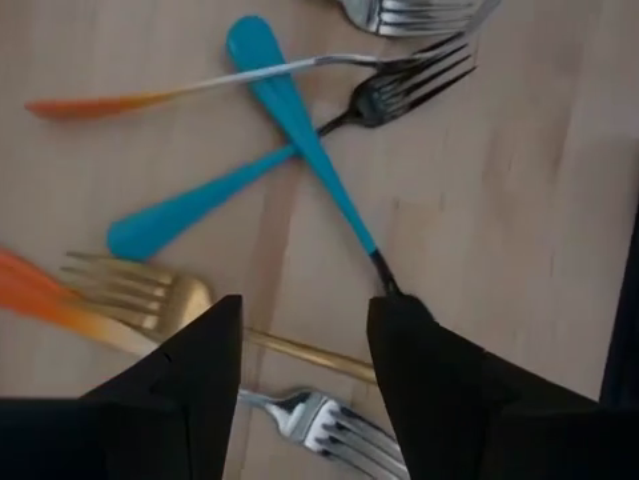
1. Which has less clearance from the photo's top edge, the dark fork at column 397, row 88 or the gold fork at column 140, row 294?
the dark fork
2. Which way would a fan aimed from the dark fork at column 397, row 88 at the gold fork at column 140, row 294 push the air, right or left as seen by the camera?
left
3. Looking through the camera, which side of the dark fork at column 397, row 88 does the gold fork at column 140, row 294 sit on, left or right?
left
